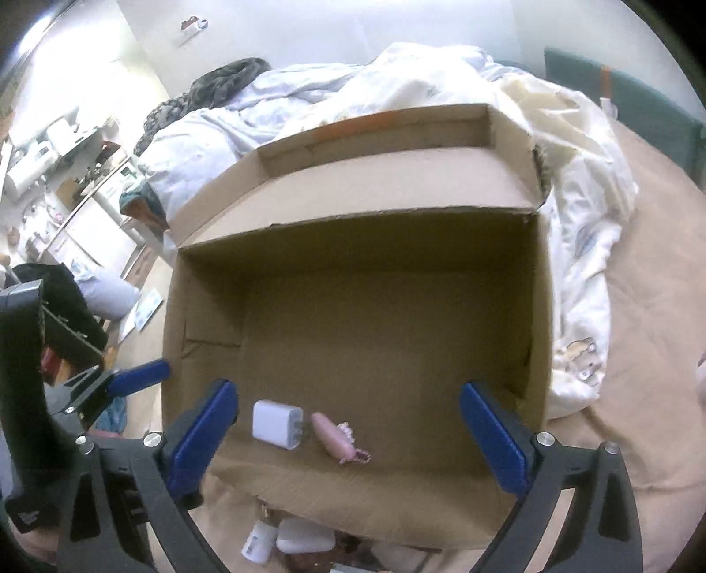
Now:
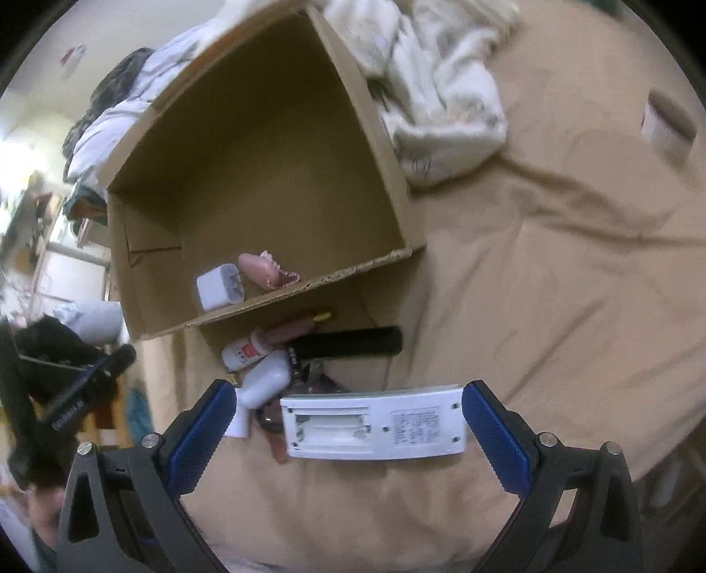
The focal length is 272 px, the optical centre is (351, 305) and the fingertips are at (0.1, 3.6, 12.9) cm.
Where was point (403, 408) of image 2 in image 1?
out of view
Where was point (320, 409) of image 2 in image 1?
out of view
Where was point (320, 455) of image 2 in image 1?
out of view
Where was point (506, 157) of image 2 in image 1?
[592, 408]
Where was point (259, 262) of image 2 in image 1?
[337, 436]
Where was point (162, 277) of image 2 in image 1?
[213, 378]
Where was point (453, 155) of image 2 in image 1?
[560, 409]
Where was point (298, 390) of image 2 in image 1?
[340, 560]
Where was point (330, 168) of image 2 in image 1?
[444, 373]
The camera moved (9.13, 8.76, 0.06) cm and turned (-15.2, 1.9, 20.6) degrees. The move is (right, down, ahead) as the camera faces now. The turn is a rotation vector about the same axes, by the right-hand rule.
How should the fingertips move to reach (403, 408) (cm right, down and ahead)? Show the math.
Match in image 1: out of view, so can't triangulate
Depth ≈ 15.4 cm
Right of the camera ≈ 3.2 cm
Down from the camera ≈ 6.2 cm
Offset = (right, down, depth) - fingertips = (3.2, 6.2, 15.4) - (0.1, 3.6, 12.9) = (3.1, 2.6, 2.5) cm
Is that point where the fingertips would close? no
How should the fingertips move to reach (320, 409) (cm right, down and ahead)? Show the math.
Match in image 1: out of view, so can't triangulate
Depth ≈ 16.7 cm
Right of the camera ≈ -2.0 cm
Down from the camera ≈ 6.8 cm
Offset = (right, down, depth) - fingertips = (-2.0, 6.8, 16.7) - (0.1, 3.6, 12.9) = (-2.1, 3.2, 3.8) cm
Is that point where the fingertips would close? no
